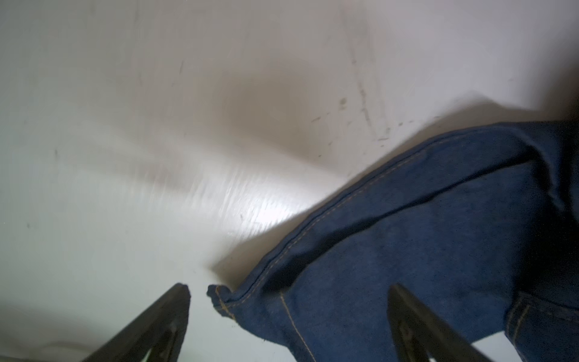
In this image, the depth of the point at (511, 331) is roughly 0.196 m.
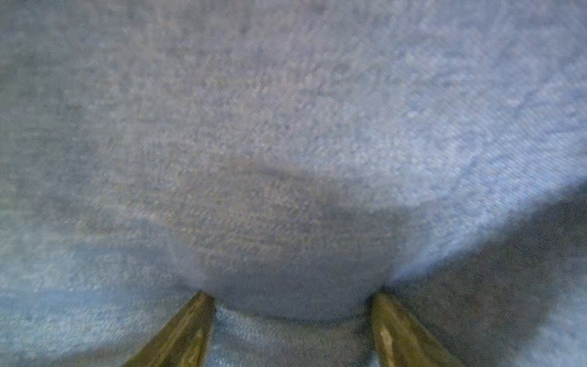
In this image, the depth of the point at (459, 244) is roughly 0.083 m.
